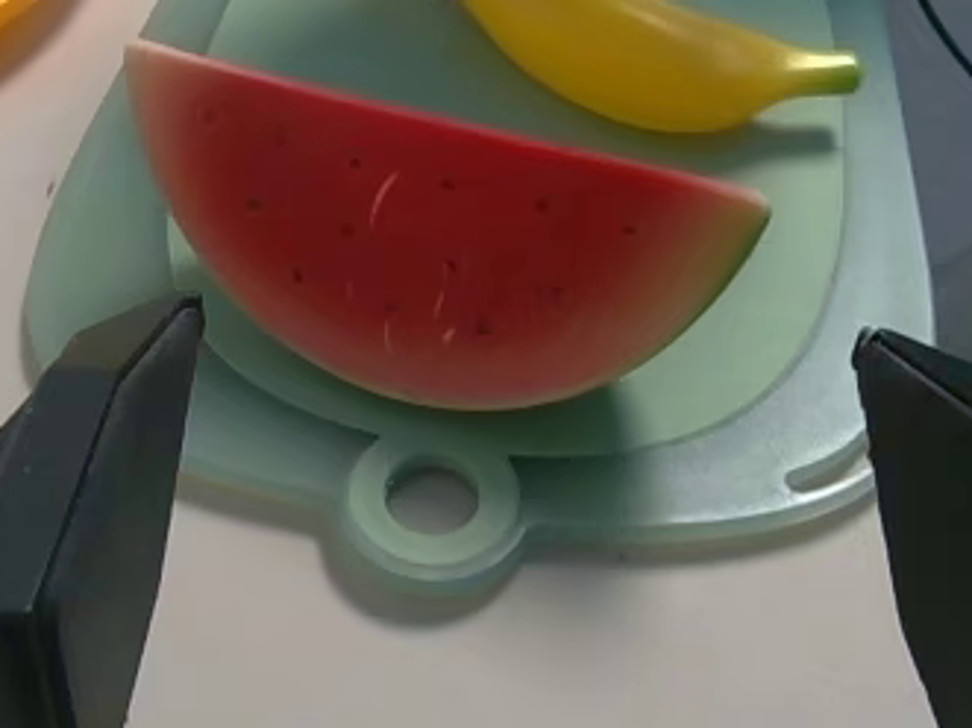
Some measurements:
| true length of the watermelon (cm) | 10.8 |
